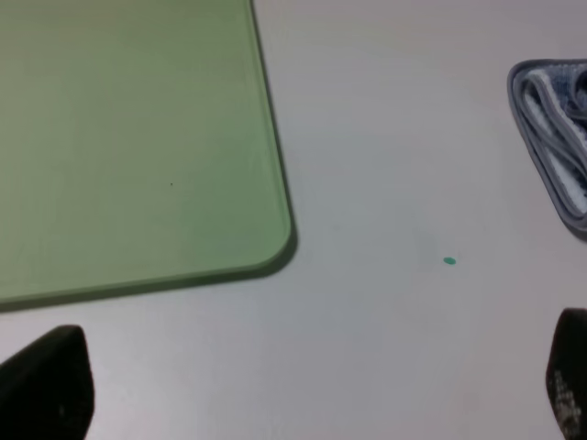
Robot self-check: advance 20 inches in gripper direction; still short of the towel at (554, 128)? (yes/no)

no

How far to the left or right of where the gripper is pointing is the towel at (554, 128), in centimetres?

right: 19.6 centimetres

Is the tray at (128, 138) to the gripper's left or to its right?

left

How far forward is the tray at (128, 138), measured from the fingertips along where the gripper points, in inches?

13.3 inches

